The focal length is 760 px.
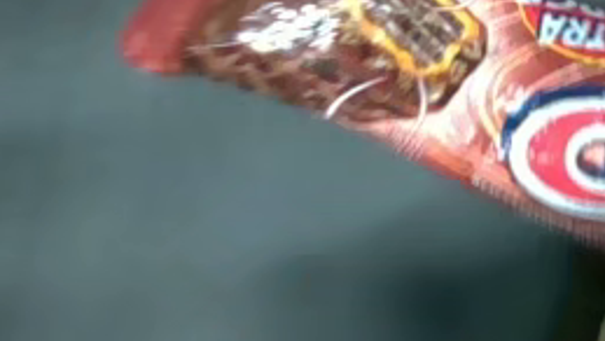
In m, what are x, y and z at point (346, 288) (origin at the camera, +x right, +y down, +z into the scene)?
(0.010, 0.025, 0.165)

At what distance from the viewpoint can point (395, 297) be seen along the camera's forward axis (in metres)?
0.17

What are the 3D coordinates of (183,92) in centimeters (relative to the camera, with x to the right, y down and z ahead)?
(-2.3, -1.6, 15.9)

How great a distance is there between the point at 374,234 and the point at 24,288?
7.0 cm

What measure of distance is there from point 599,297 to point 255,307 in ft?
0.25

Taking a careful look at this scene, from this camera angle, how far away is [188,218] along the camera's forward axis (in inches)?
6.42

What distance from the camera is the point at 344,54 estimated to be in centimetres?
14.2

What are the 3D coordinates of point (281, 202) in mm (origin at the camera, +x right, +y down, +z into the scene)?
(-4, 6, 162)

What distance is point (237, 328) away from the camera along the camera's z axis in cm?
16.7

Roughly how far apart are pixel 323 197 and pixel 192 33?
42 millimetres

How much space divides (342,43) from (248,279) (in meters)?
0.06

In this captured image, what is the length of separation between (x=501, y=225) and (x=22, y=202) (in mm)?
97

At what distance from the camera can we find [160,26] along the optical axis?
0.504 ft

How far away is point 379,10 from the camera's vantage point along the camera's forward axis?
14.0 centimetres

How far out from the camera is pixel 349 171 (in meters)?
0.16

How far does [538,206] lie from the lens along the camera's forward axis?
0.14 meters

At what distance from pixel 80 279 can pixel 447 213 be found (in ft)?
0.25

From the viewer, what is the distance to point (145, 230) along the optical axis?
16.4cm
